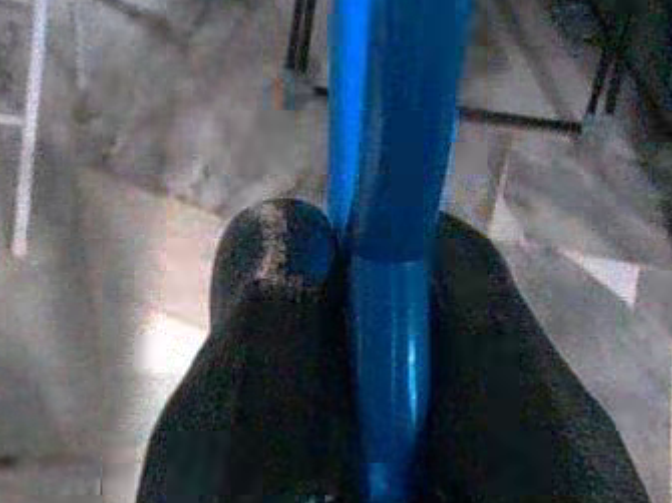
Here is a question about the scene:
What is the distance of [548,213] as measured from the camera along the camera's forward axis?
4.460 ft

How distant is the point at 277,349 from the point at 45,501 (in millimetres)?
896

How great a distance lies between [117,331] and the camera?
1.025 m

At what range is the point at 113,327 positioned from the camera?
1029mm

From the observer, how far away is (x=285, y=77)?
136.9cm

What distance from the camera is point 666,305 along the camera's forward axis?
4.189 feet

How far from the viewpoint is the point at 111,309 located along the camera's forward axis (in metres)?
1.048

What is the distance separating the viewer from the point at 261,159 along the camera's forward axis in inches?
51.32

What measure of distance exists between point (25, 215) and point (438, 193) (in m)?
1.076

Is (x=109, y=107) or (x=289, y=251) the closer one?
(x=289, y=251)

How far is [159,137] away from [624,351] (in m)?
0.777

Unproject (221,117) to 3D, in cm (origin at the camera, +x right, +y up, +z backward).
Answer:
(-19.3, 22.7, -136.2)

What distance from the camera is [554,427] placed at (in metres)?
0.063

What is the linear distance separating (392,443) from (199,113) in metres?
1.336

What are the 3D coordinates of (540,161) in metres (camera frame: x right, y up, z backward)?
(0.361, 0.160, -1.453)

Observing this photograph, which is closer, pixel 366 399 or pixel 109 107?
pixel 366 399

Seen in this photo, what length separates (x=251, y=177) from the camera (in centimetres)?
127.3

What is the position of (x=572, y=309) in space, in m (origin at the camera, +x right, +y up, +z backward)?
(0.349, -0.085, -1.227)
